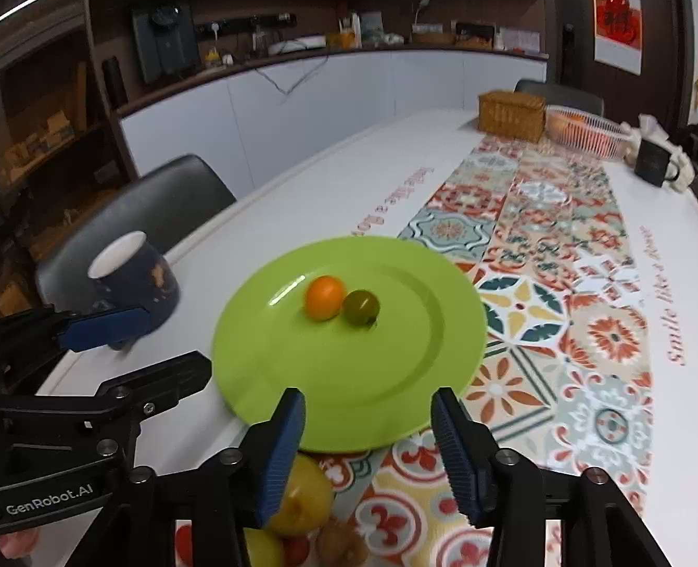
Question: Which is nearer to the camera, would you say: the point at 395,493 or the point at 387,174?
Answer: the point at 395,493

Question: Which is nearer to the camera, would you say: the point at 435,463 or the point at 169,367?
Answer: the point at 169,367

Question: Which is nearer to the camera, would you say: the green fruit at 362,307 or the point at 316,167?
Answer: the green fruit at 362,307

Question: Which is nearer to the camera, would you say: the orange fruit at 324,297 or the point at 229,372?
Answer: the point at 229,372

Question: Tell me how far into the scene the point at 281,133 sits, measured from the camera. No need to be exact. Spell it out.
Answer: one hundred fifteen centimetres

